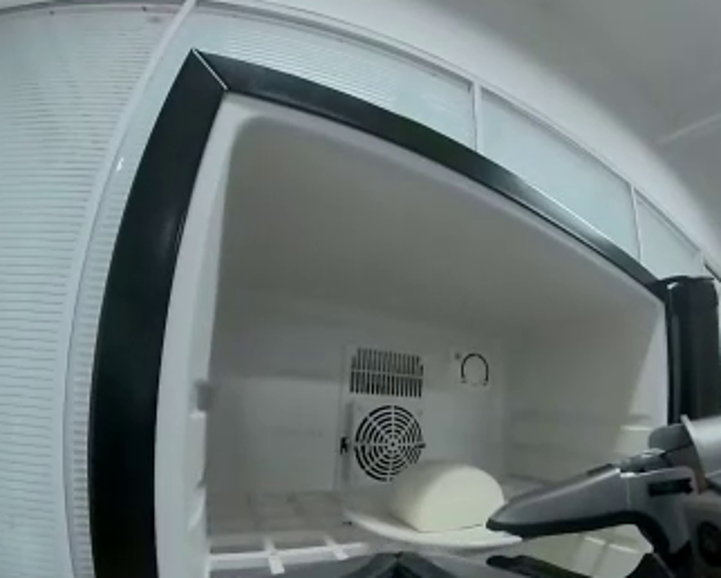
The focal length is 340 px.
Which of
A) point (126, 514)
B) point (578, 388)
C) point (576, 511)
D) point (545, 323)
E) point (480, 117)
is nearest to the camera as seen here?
point (126, 514)

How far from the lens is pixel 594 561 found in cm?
21.1

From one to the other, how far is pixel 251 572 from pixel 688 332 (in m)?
0.39

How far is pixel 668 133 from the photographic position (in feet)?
6.75

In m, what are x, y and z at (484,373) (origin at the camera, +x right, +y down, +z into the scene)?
(0.155, 0.100, 0.395)

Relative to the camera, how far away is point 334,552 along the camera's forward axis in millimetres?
137

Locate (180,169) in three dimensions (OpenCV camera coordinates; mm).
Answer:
(-61, -43, 113)

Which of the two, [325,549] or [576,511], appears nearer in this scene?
[576,511]

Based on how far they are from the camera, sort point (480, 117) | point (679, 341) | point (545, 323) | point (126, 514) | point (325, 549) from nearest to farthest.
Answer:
point (126, 514)
point (325, 549)
point (679, 341)
point (545, 323)
point (480, 117)

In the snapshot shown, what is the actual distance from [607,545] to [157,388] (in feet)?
1.25

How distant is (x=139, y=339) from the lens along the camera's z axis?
94mm

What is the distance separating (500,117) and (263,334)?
4.692 feet

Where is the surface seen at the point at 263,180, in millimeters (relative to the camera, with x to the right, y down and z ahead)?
(-45, -51, 161)

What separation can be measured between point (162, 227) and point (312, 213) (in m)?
0.09

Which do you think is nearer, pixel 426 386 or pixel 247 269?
pixel 247 269

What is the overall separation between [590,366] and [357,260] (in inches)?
10.22

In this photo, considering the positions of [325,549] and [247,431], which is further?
[247,431]

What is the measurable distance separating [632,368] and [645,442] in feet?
0.23

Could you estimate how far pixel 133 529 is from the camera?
0.07 meters

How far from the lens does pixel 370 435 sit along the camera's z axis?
1.016 feet

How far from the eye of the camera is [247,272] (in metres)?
0.27

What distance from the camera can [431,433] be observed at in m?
0.34

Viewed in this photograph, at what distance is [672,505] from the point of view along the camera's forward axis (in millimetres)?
97
